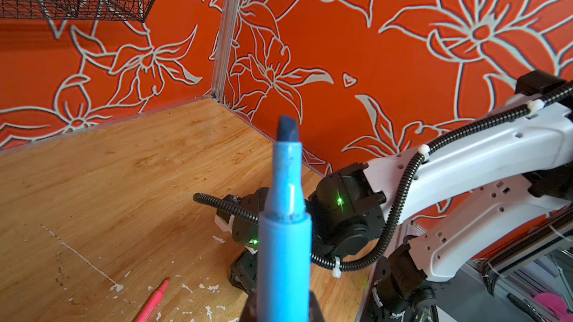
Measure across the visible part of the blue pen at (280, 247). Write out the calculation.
True span ≈ 1.5 cm
Edges: (259, 247), (310, 249)
Span in the image = √((310 - 259)² + (249 - 247)²) = 51 px
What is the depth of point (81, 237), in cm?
39.8
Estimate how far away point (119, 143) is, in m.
0.57
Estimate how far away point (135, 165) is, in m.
0.54
